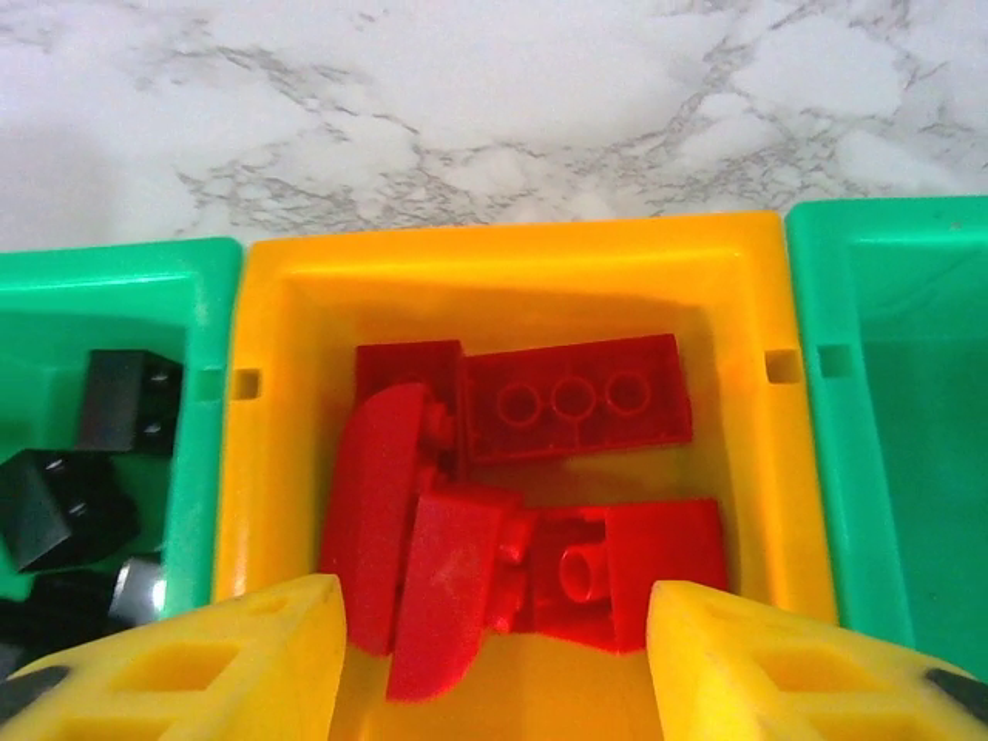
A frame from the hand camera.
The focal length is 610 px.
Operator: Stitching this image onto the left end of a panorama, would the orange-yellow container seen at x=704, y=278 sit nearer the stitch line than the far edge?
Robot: yes
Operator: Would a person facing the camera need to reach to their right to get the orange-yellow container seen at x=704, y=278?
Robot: no
